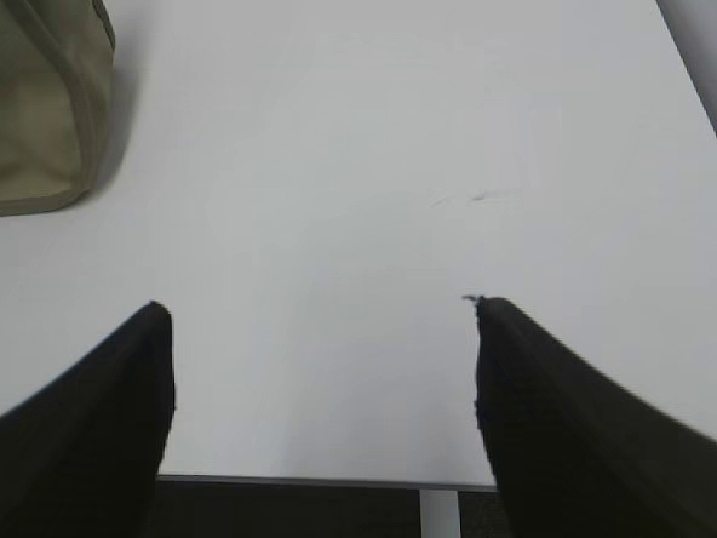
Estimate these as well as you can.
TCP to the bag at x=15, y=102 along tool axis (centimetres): 25
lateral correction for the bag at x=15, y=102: left
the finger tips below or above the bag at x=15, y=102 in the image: below
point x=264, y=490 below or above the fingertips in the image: below
